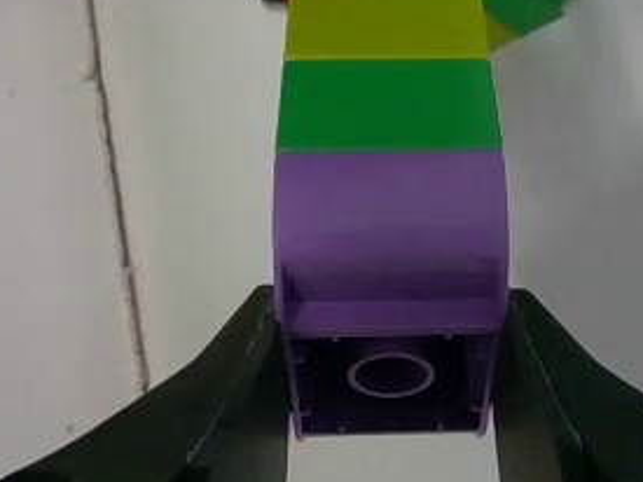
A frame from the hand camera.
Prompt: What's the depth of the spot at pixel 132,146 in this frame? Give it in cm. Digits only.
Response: 43.8

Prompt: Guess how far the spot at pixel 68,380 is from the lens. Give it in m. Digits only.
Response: 0.433

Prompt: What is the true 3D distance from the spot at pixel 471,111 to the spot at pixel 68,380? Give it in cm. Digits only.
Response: 34.0

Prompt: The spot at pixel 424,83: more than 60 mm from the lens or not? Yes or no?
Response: yes

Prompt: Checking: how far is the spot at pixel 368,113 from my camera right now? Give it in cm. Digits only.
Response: 13.2

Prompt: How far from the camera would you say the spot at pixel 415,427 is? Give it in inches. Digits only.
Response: 5.9

